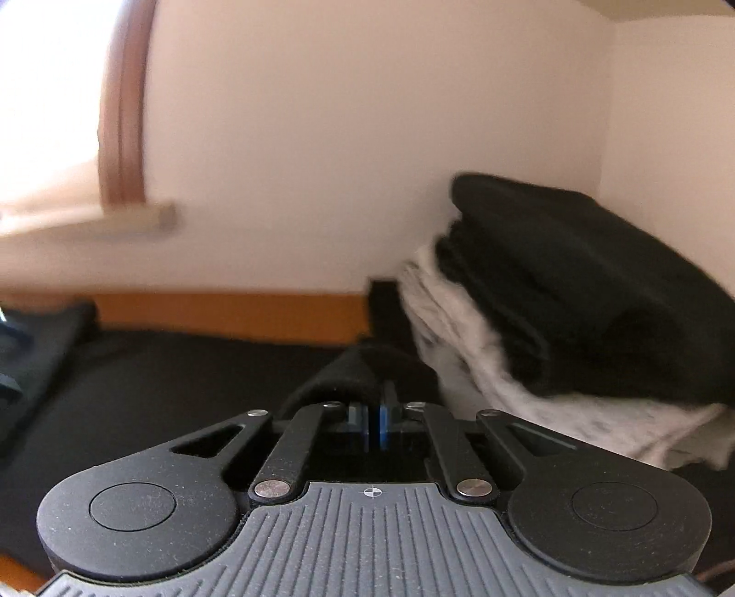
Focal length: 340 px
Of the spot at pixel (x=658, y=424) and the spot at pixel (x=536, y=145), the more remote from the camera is the spot at pixel (x=536, y=145).
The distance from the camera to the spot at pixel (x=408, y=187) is 0.406 m.
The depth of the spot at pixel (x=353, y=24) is 0.307 m.
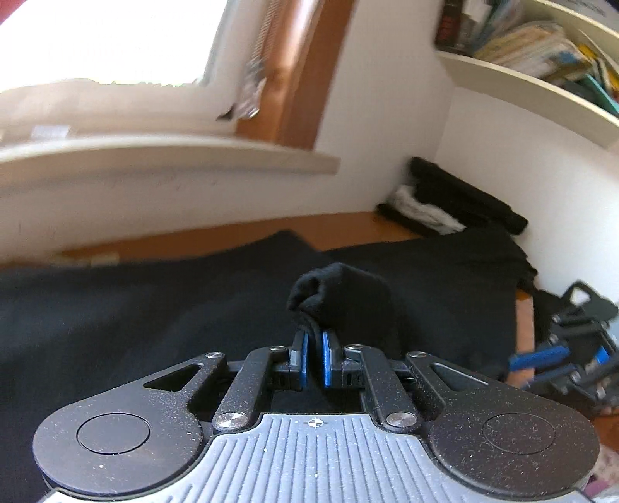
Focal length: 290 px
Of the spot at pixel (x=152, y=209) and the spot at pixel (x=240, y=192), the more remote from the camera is the spot at pixel (x=240, y=192).
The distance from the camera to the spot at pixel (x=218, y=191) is 0.350 m.
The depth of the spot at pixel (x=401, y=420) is 0.060 m.
